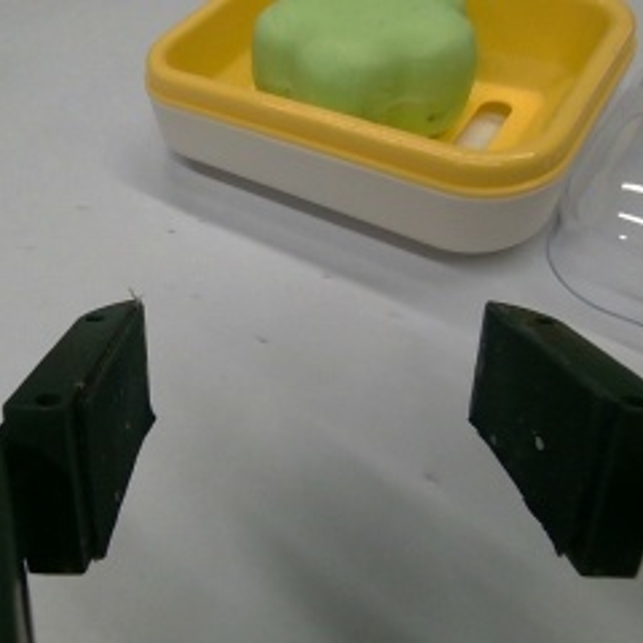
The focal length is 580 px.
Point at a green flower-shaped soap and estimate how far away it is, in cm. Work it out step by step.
Pixel: (371, 60)
Endpoints: (255, 68), (472, 68)
Size in the image = 472 - 255 = 217 px
Real size ≈ 6.1 cm
Distance = focal length · real size / size in the image = 580 · 6.1 / 217 = 16.3 cm
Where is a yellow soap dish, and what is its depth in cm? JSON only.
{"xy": [462, 188], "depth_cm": 13.6}
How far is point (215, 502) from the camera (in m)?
0.130
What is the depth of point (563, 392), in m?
0.075
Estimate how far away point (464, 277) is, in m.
0.158
